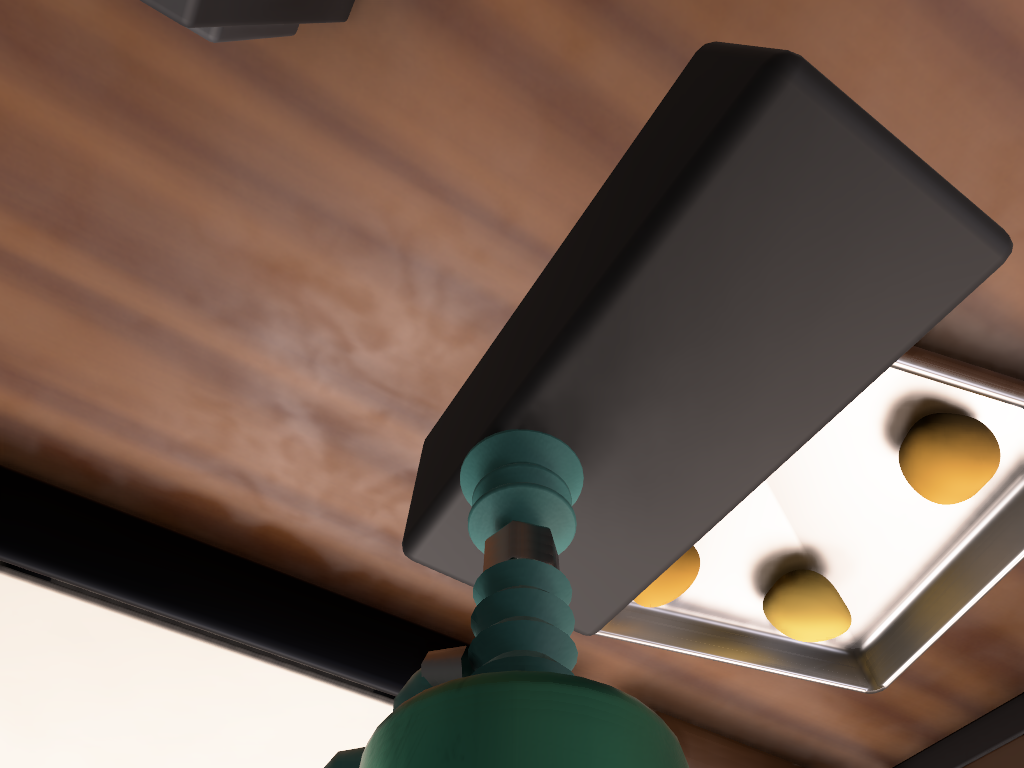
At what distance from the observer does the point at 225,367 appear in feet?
1.02

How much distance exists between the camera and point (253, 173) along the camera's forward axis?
0.26m

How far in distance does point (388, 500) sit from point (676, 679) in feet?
0.83

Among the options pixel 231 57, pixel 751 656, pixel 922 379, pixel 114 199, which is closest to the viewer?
pixel 231 57

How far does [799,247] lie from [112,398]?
1.114 ft

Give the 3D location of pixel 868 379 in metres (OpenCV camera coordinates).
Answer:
(0.065, -0.001, 0.112)

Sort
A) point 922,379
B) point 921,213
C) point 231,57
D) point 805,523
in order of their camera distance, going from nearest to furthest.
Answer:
point 921,213
point 231,57
point 922,379
point 805,523

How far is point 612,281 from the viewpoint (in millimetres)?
103

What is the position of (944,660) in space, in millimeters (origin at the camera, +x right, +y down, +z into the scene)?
(301, 192, 426)

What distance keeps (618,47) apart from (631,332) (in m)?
0.18

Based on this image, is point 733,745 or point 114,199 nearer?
point 114,199

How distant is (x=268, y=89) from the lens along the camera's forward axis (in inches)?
9.61

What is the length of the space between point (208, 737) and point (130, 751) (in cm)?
5.8

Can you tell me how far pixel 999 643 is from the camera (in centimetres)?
41.6

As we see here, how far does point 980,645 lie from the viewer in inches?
16.44

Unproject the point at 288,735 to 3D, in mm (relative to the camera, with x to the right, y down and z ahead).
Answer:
(-142, 223, 389)

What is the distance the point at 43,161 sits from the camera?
0.851 ft

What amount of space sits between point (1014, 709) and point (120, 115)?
656mm

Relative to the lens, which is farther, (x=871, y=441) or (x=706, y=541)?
(x=706, y=541)

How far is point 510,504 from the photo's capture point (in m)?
0.11

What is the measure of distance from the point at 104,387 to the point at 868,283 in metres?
0.35

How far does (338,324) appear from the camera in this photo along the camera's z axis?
29.7cm
